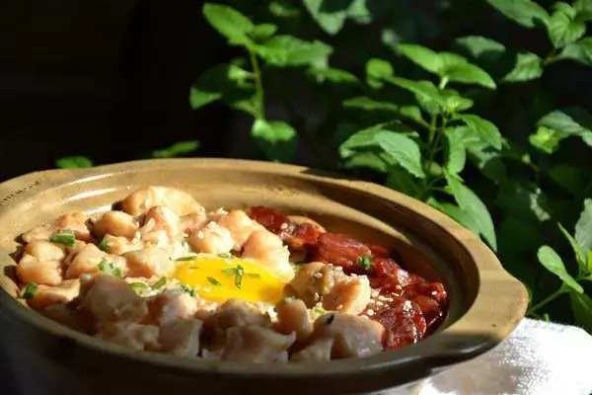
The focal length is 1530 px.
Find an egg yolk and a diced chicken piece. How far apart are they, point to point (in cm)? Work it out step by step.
Egg yolk: pixel (230, 279), depth ≈ 61.0 cm
Diced chicken piece: pixel (160, 198), depth ≈ 65.5 cm
Gap in the image plane ≈ 4.5 cm
Depth gap = 65.5 - 61.0 = 4.5 cm
Straight-line distance = √(gap in the image plane² + depth gap²) = √(4.5² + 4.5²) = 6.4 cm
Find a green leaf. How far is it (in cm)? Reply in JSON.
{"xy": [292, 51], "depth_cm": 78.9}
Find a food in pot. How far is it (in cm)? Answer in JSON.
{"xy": [224, 281], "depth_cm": 60.9}
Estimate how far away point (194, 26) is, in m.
0.912
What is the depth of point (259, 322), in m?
0.551
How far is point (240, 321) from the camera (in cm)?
54.8
